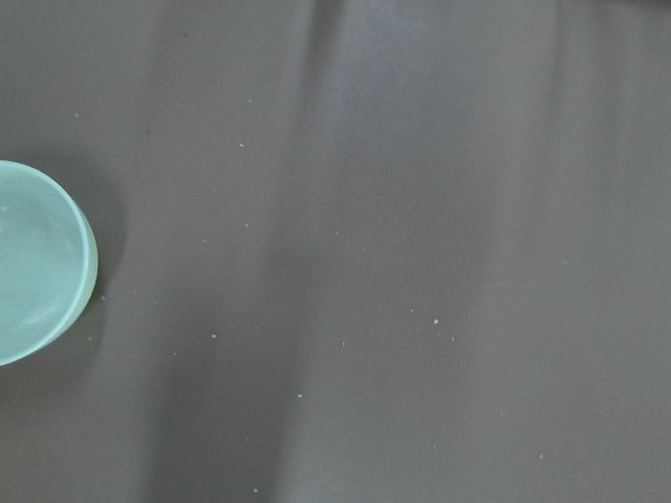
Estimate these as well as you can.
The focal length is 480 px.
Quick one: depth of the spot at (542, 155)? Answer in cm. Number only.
38.7
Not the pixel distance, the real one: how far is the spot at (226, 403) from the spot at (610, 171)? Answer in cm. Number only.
34.7
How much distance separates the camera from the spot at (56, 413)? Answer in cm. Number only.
35.1
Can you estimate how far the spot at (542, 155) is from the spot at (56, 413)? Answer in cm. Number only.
41.7
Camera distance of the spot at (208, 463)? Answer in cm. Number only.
34.7
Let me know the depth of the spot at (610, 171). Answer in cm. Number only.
38.6
